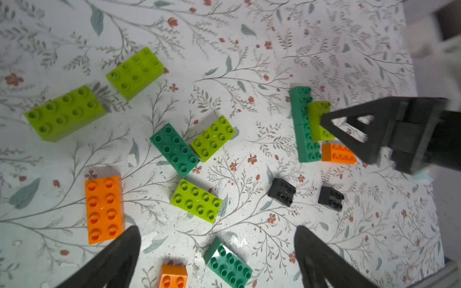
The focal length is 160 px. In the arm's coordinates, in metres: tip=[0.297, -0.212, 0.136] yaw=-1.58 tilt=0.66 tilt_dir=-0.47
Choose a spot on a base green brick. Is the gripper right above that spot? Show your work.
Base green brick: at (223, 261)
Spot straight below the gripper: (189, 195)
Error right in the image ≈ 0.047 m
Error up in the image ≈ -0.084 m
Image right, in the arm's axes = (cos(yaw), sin(yaw)) = (cos(-1.58), sin(-1.58)) = (-0.009, -1.000)
Image up, in the arm's axes = (-sin(yaw), cos(yaw)) = (1.000, -0.009)
Move = error right * image right + error up * image up = 0.047 * (-0.009, -1.000) + (-0.084) * (1.000, -0.009) = (-0.084, -0.046) m
Goal = tip + move = (0.297, -0.212) + (-0.084, -0.046) = (0.213, -0.258) m
Distance to move = sqrt((-0.084)^2 + (-0.046)^2) = 0.096 m
Lined up (within 0.02 m)? 0.096 >= 0.02, so no
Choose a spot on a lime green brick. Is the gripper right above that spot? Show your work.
Lime green brick: at (71, 111)
Spot straight below the gripper: (189, 195)
Error right in the image ≈ -0.129 m
Error up in the image ≈ 0.091 m
Image right, in the arm's axes = (cos(yaw), sin(yaw)) = (cos(-1.58), sin(-1.58)) = (-0.009, -1.000)
Image up, in the arm's axes = (-sin(yaw), cos(yaw)) = (1.000, -0.009)
Move = error right * image right + error up * image up = -0.129 * (-0.009, -1.000) + 0.091 * (1.000, -0.009) = (0.092, 0.128) m
Goal = tip + move = (0.297, -0.212) + (0.092, 0.128) = (0.389, -0.084) m
Distance to move = sqrt(0.092^2 + 0.128^2) = 0.158 m
Lined up (within 0.02 m)? 0.158 >= 0.02, so no
